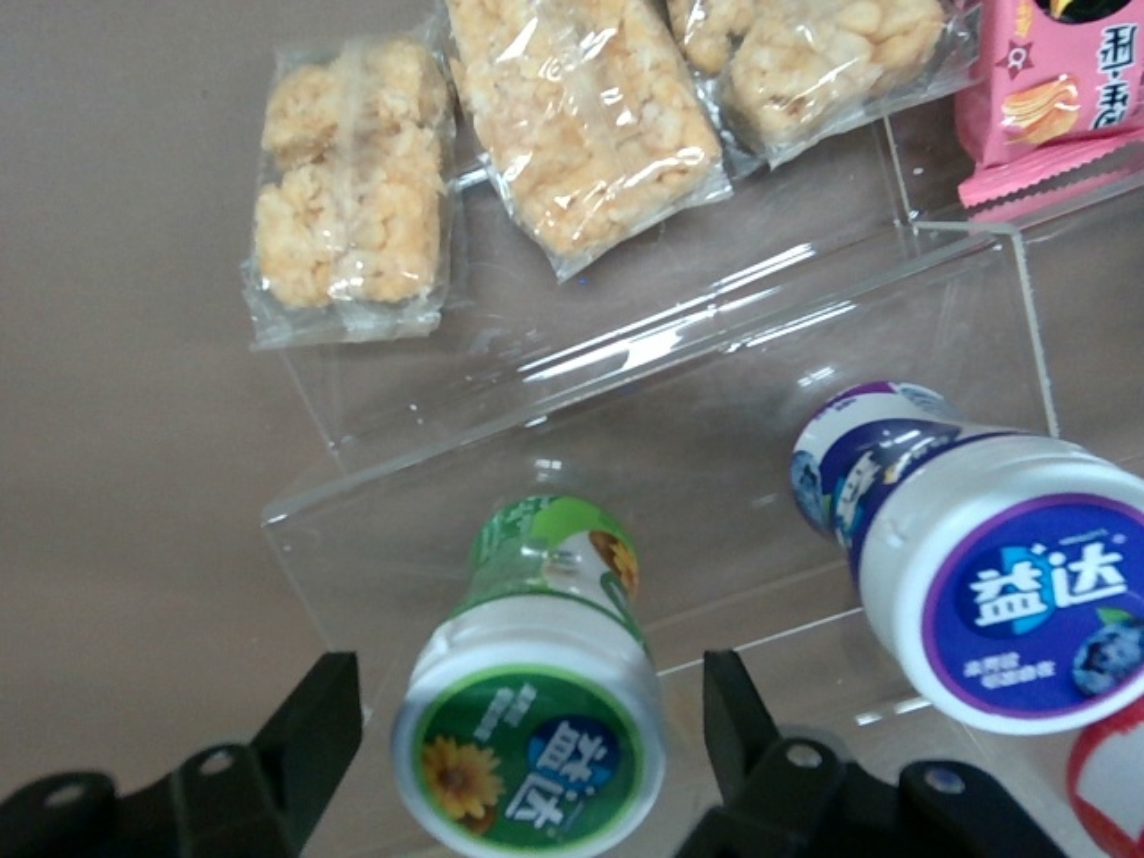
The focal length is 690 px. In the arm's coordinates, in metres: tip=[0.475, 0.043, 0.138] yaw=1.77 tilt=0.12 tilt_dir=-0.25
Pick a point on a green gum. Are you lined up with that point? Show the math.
Green gum: pixel (546, 705)
Where the gripper would land: (536, 666)
Error right in the picture ≈ 0.005 m
Error up in the picture ≈ 0.007 m (as if seen from straight overhead; perspective puts the point's pixel below the landing spot)
Picture right, in the arm's axes = (cos(yaw), sin(yaw)) = (cos(1.77), sin(1.77)) = (-0.198, 0.980)
Picture up, in the arm's axes = (-sin(yaw), cos(yaw)) = (-0.980, -0.198)
Move = error right * picture right + error up * picture up = 0.005 * (-0.198, 0.980) + 0.007 * (-0.980, -0.198) = (-0.008, 0.004) m
Goal = tip + move = (0.475, 0.043) + (-0.008, 0.004) = (0.467, 0.047) m
Length of the move = sqrt((-0.008)^2 + 0.004^2) = 0.009 m
Lined up (within 0.02 m)? 0.009 < 0.02, so yes
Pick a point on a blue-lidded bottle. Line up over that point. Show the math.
Blue-lidded bottle: pixel (975, 546)
Where the gripper would land: (536, 666)
Error right in the picture ≈ 0.080 m
Error up in the picture ≈ 0.039 m
Picture right, in the arm's axes = (cos(yaw), sin(yaw)) = (cos(1.77), sin(1.77)) = (-0.198, 0.980)
Picture up, in the arm's axes = (-sin(yaw), cos(yaw)) = (-0.980, -0.198)
Move = error right * picture right + error up * picture up = 0.080 * (-0.198, 0.980) + 0.039 * (-0.980, -0.198) = (-0.054, 0.071) m
Goal = tip + move = (0.475, 0.043) + (-0.054, 0.071) = (0.421, 0.114) m
Length of the move = sqrt((-0.054)^2 + 0.071^2) = 0.089 m
Already lined up (within 0.02 m)? 0.089 >= 0.02, so no
